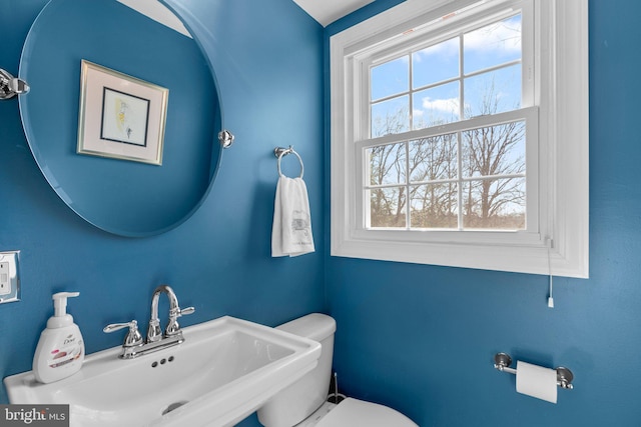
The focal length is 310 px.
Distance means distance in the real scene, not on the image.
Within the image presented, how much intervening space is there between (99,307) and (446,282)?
123 cm

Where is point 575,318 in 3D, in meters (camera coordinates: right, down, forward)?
(0.86, 0.35, 1.03)

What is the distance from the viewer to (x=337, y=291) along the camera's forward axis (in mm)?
1627

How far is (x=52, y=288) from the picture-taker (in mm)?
781

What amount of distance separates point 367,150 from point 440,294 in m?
0.78

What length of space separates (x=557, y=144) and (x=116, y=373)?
1514 mm

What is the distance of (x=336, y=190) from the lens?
162cm

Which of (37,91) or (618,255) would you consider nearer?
(37,91)

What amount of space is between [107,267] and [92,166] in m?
0.29

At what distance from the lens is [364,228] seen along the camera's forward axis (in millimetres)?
1573

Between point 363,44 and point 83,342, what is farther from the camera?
point 363,44

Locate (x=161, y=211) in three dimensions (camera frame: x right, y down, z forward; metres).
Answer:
(-0.51, -0.01, 0.99)

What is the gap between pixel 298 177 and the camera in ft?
4.83

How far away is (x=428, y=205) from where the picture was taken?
4.61 ft

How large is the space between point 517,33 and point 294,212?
1.14m

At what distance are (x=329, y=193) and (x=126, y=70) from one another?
3.36 ft

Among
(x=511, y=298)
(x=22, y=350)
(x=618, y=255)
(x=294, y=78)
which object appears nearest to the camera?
(x=22, y=350)

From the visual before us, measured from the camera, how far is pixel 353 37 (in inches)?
61.2

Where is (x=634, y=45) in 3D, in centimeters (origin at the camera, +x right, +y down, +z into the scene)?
(97, -52, 94)

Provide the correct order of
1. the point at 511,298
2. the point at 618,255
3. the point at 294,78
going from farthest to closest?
the point at 294,78, the point at 511,298, the point at 618,255

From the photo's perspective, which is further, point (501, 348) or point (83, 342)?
point (501, 348)

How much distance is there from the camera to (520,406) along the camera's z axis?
112 centimetres

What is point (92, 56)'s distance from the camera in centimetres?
84
